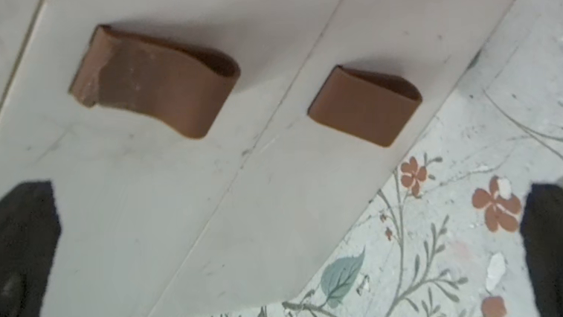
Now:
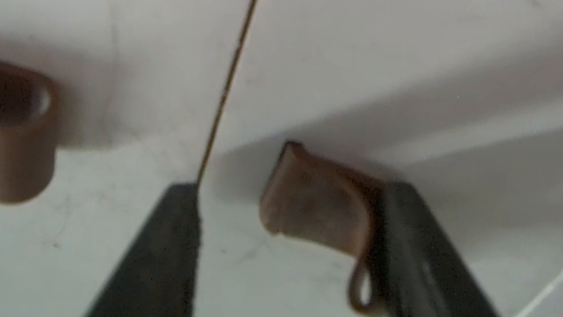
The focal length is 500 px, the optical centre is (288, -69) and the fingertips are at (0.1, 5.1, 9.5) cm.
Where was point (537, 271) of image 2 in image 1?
[272, 98]
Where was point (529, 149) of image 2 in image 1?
[264, 12]
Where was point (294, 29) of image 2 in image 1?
out of view
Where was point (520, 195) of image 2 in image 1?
[262, 40]
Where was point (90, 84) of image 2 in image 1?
out of view
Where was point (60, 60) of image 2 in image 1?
out of view
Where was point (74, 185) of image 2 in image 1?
out of view
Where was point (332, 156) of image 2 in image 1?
[135, 30]
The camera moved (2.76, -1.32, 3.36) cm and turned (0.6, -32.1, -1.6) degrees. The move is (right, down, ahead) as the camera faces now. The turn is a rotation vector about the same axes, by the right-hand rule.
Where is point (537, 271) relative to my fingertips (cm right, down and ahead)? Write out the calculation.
Match in image 1: (272, 98)
Lens distortion: small
With the camera's turn undone = (272, 98) rotated by (-0.6, 32.1, 1.6) degrees = (574, 134)
Disparity in y = 134 − 271 = -137 px
Pixels from centre = 134 − (-69) = 203 px
Depth = (focal length × move down − pixels from centre × move ahead) / disparity = (500 × (-1.32) − 203 × 3.36) / (-137) = (-660 − 682.08) / (-137) = -1342.08 / (-137) = 9.8 cm
Right of the camera ≈ 4.9 cm
Down from the camera ≈ 6.2 cm
Offset = (right, down, depth) − fingertips = (4.9, 6.2, 9.8) − (0.1, 5.1, 9.5) = (4.8, 1.1, 0.3) cm
Between the fingers? maybe
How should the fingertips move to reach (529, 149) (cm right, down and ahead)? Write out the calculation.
Match in image 1: (264, 12)
Lens distortion: small
With the camera's turn undone = (264, 12) rotated by (-0.6, 32.1, 1.6) degrees = (566, 33)
Disparity in y = 33 − 149 = -116 px
Pixels from centre = 33 − (-69) = 102 px
Depth = (focal length × move down − pixels from centre × move ahead) / disparity = (500 × (-1.32) − 102 × 3.36) / (-116) = (-660 − 342.72) / (-116) = -1002.72 / (-116) = 8.6 cm
Right of the camera ≈ 4.2 cm
Down from the camera ≈ 3.5 cm
Offset = (right, down, depth) − fingertips = (4.2, 3.5, 8.6) − (0.1, 5.1, 9.5) = (4.1, -1.6, -0.9) cm
Between the fingers? no
